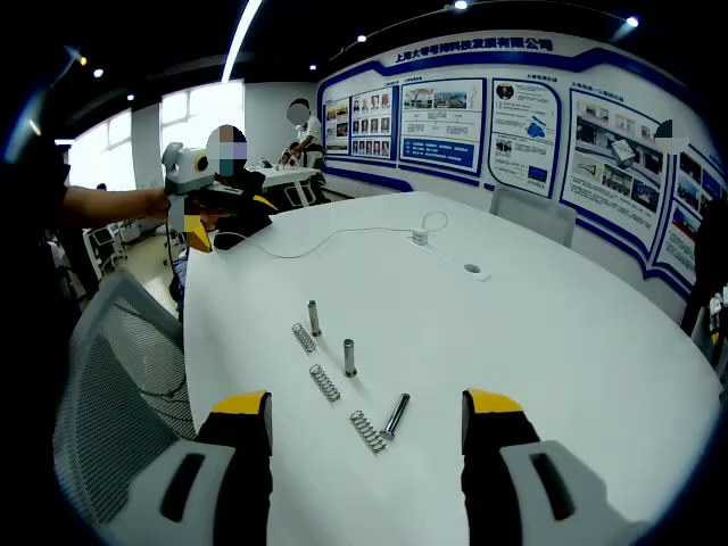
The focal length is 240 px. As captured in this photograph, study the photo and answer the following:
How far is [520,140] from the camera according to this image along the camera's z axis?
1.516m

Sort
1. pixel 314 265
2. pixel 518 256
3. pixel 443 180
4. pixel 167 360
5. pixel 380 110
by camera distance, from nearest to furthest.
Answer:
pixel 167 360 < pixel 314 265 < pixel 518 256 < pixel 443 180 < pixel 380 110

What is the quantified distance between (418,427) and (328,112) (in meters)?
4.892

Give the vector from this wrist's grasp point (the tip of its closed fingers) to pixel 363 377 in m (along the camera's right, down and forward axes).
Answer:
(-0.010, 0.058, 0.161)

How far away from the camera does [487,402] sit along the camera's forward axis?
80 mm

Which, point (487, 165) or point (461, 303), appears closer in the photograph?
point (461, 303)

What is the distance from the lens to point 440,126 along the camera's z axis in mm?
2122

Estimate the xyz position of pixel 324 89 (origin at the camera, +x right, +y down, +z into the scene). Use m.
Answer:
(-0.836, -3.720, 3.476)

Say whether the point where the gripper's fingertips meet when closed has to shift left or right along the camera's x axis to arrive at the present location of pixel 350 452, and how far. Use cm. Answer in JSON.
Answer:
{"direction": "left", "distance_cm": 2.2}

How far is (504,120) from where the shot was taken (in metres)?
1.541

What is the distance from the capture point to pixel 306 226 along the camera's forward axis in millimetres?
742

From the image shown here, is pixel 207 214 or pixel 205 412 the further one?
pixel 207 214

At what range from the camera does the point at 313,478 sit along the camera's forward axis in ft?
0.567

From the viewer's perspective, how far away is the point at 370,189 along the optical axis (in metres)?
3.542

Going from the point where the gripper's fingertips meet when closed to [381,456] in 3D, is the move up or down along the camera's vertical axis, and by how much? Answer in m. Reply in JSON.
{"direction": "down", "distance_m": 0.116}

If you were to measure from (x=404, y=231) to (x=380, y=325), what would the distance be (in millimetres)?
421

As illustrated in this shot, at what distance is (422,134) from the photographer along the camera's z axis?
2365mm

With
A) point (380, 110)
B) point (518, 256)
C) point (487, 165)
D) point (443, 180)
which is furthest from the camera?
point (380, 110)

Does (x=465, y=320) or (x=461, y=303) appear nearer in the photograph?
(x=465, y=320)

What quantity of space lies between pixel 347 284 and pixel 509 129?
218.1 centimetres

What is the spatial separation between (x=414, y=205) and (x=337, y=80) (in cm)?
394.4

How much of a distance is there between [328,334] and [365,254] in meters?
0.277

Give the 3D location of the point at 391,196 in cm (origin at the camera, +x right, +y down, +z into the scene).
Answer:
(11.8, -42.8, 113.9)

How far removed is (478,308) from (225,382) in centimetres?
42.6

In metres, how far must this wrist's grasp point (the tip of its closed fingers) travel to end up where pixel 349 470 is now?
0.139

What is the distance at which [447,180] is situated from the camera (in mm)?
2366

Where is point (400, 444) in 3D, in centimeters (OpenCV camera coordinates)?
(3.5, 17.0, 21.0)
